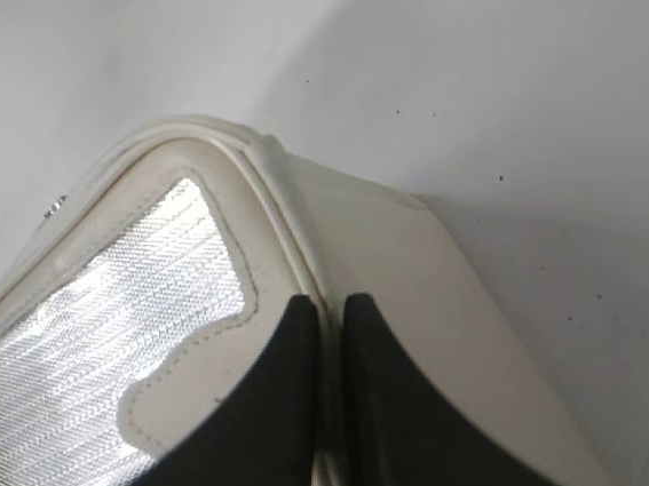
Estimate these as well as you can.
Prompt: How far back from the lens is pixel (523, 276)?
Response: 231 millimetres

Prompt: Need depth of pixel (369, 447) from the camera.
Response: 71 millimetres

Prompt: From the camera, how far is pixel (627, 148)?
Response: 213 millimetres

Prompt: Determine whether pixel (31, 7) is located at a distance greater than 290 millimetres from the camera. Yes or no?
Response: yes

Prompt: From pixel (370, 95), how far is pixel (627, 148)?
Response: 121 millimetres

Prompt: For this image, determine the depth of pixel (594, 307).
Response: 216 millimetres

